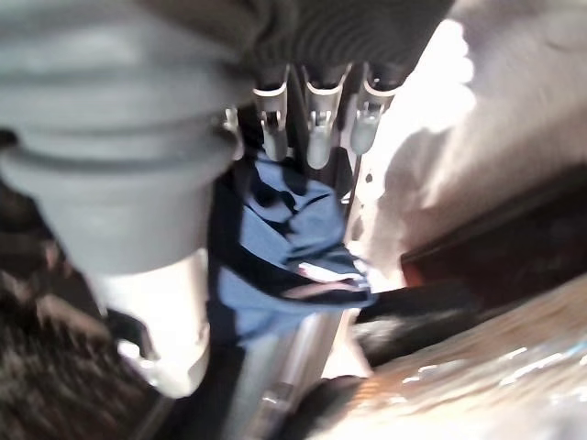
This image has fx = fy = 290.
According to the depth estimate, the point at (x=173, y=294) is 6.9 centimeters from the camera.
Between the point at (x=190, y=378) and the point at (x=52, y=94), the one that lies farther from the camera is the point at (x=190, y=378).
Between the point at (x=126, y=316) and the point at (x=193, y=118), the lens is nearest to the point at (x=193, y=118).
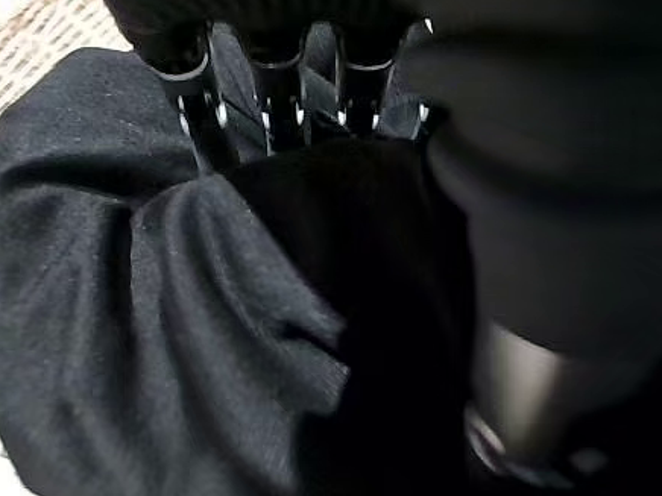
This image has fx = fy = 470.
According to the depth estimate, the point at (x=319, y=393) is 9.4 centimeters from the camera.
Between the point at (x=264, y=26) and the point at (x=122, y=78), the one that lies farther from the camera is the point at (x=122, y=78).
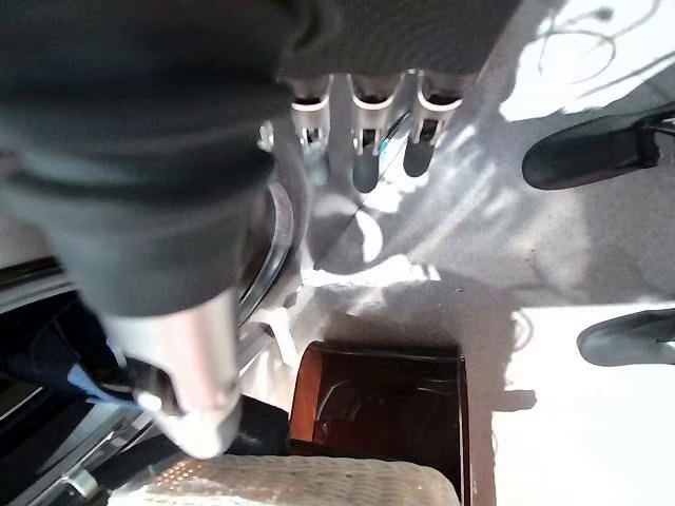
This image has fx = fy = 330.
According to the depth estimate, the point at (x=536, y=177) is 48.2 centimeters from the camera.
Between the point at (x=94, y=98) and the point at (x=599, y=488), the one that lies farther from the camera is the point at (x=599, y=488).
